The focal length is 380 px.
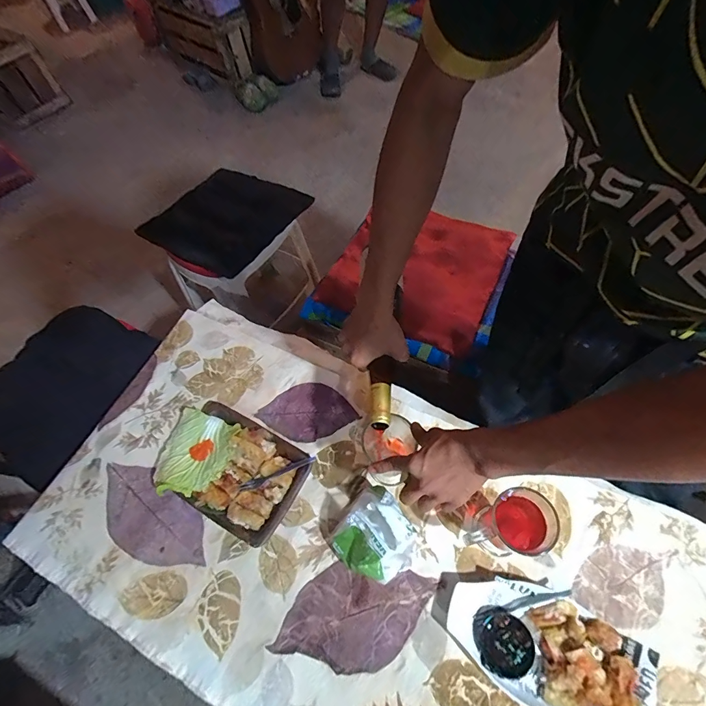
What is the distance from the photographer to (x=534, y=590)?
51.9 centimetres

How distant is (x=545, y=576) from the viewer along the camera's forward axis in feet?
1.78

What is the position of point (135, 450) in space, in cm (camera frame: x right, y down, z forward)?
(-37.9, 17.0, 66.8)

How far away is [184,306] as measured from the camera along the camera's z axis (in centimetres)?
146.7

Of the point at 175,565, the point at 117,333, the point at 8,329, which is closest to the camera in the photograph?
the point at 175,565

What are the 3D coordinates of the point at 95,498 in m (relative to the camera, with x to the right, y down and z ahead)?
(-0.424, 0.239, 0.631)

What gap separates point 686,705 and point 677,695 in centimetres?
1.0

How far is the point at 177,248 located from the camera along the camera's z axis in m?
1.01

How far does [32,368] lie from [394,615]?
815 millimetres

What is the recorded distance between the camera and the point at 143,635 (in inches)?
21.06

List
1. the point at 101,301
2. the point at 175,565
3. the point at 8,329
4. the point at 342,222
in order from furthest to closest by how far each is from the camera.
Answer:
the point at 342,222 > the point at 101,301 > the point at 8,329 > the point at 175,565

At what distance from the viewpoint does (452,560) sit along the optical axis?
1.839 feet

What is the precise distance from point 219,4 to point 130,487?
266.0 cm

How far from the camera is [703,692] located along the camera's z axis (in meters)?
0.47

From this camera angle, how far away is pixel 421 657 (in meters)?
0.50

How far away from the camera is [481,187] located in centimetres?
166.8

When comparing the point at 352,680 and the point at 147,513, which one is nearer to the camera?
the point at 352,680

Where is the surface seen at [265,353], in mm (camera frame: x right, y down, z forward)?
(-173, 2, 761)

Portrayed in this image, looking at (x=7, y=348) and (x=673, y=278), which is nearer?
(x=673, y=278)

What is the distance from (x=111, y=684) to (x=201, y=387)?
2.623 ft

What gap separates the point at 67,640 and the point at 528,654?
1087 millimetres

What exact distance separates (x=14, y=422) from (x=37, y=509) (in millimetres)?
240

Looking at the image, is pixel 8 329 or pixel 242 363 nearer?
pixel 242 363
